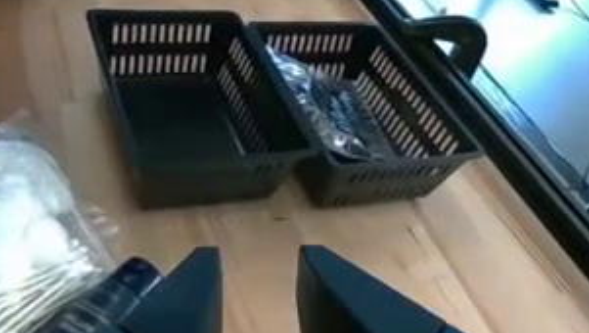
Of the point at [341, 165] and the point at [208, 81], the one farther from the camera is the point at [208, 81].
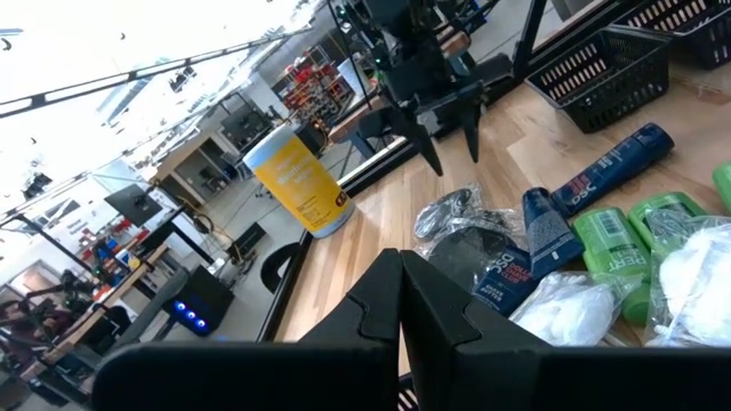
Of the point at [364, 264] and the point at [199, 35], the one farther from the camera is the point at [199, 35].
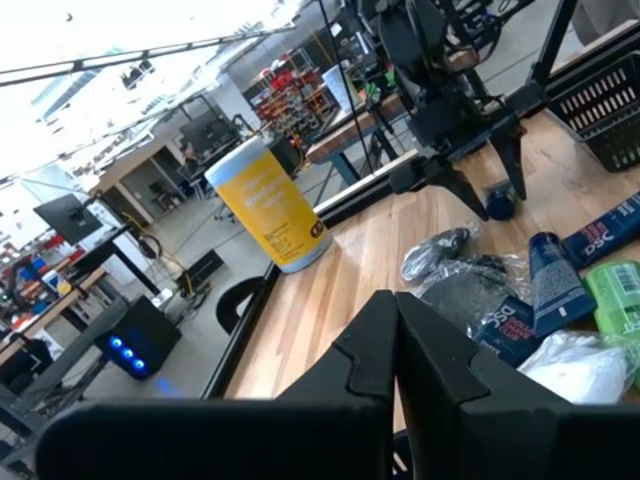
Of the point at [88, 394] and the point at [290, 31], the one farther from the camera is the point at [290, 31].
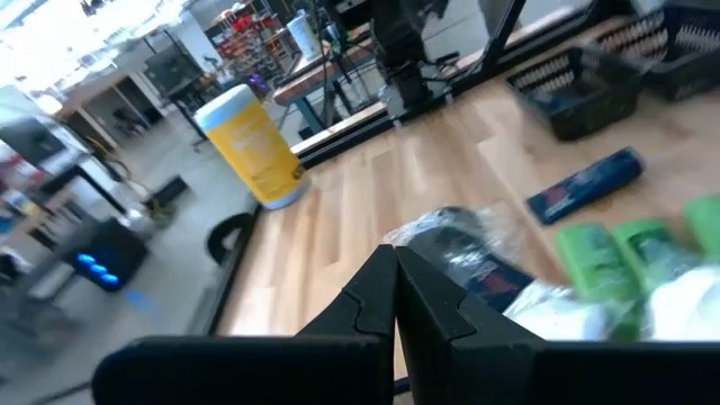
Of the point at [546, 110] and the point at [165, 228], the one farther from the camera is the point at [165, 228].
